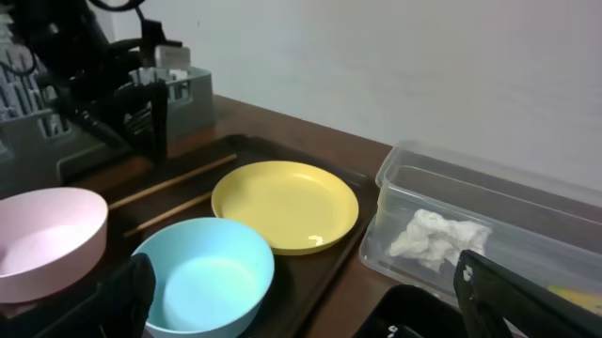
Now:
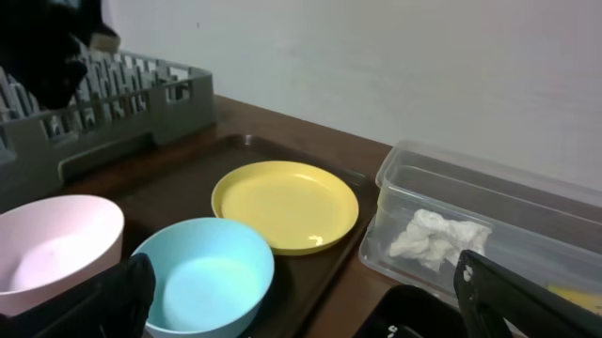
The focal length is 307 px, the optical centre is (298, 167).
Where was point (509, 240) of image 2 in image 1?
[509, 240]
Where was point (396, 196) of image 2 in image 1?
[396, 196]
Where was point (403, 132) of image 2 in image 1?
[402, 132]
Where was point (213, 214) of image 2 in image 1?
[213, 214]
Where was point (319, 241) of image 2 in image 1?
[319, 241]
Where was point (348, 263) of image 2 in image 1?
[348, 263]
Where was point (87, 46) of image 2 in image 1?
moved
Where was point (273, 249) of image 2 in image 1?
[273, 249]
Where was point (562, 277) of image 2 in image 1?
[561, 277]
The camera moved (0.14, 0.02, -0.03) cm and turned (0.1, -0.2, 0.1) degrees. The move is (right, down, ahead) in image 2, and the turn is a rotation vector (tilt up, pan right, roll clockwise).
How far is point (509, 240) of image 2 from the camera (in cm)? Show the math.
In image 1: (509, 240)
Lens distortion: small
Corrected for the turn = (509, 240) rotated by (-0.1, 0.2, -0.1) degrees = (511, 240)
Disparity in x = 511 − 509 = 2 px, too small to triangulate
Depth by eye ≈ 25.0 cm
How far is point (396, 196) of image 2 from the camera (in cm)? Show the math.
In image 1: (396, 196)
Lens distortion: small
Corrected for the turn = (396, 196) rotated by (-0.1, 0.2, -0.1) degrees = (397, 196)
Disparity in x = 397 − 396 = 1 px, too small to triangulate
Depth by eye ≈ 28.3 cm
